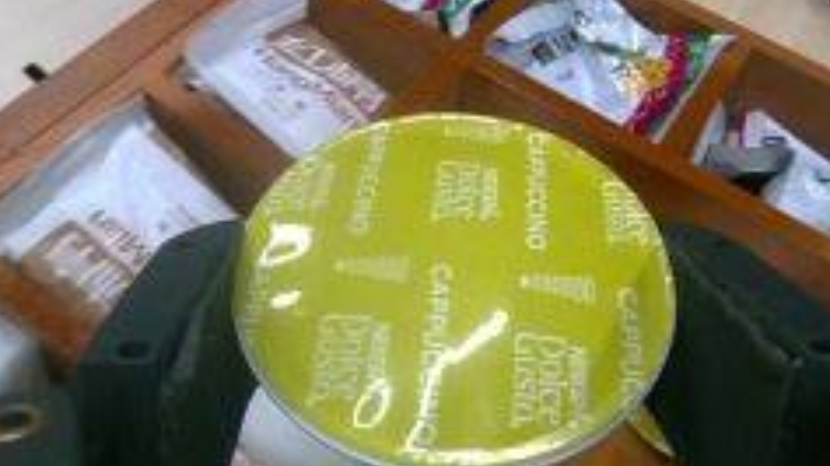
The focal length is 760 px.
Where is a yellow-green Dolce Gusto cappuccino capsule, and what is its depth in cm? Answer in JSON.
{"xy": [457, 299], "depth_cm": 8.9}
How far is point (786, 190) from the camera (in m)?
0.218
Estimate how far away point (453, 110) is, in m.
0.220
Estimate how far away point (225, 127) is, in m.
0.195
